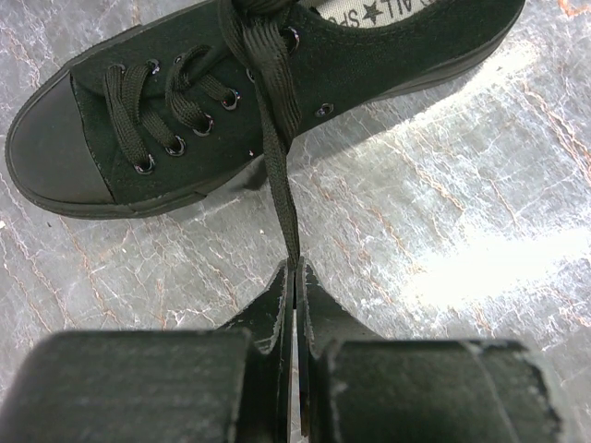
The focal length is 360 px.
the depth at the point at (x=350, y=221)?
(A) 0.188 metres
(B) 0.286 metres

(A)

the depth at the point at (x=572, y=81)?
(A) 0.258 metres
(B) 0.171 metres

(B)

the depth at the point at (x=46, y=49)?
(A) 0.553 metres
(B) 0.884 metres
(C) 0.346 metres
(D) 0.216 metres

(D)

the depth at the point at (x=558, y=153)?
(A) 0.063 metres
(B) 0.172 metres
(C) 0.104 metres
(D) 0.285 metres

(B)

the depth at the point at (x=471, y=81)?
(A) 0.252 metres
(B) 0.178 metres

(B)

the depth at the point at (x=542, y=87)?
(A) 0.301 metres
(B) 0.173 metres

(B)

